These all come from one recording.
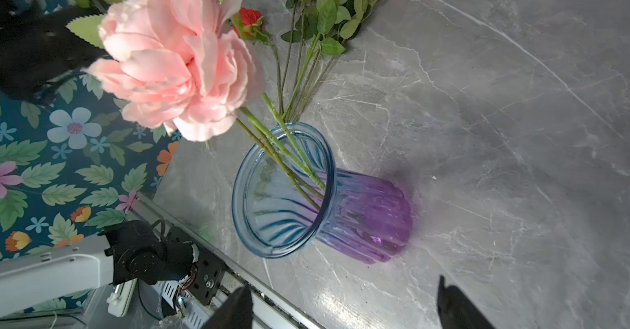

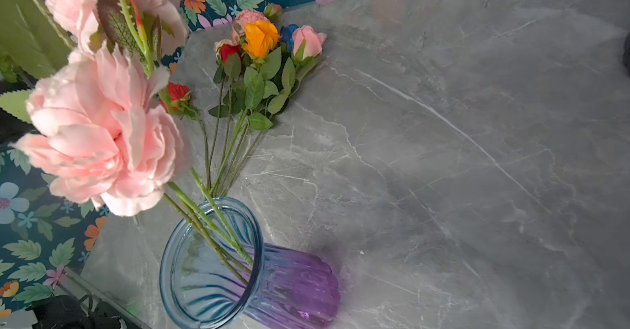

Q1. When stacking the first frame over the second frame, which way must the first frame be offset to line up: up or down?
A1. Down

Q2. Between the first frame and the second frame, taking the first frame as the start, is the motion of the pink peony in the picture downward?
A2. Yes

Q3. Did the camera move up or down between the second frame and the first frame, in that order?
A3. Down

